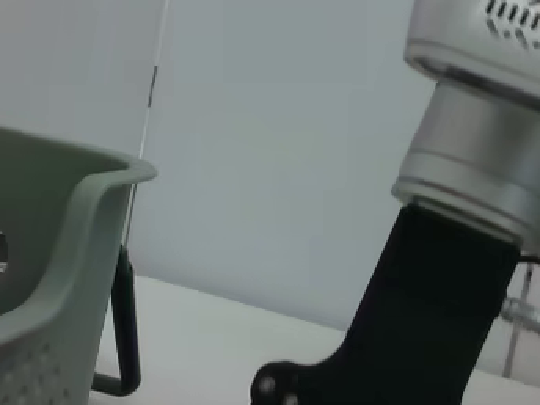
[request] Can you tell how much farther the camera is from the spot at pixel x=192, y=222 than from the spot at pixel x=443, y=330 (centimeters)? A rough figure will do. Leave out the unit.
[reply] 57
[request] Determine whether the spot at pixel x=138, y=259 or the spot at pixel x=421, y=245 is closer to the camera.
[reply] spot at pixel x=421, y=245
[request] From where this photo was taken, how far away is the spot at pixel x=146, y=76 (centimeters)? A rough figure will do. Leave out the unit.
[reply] 94
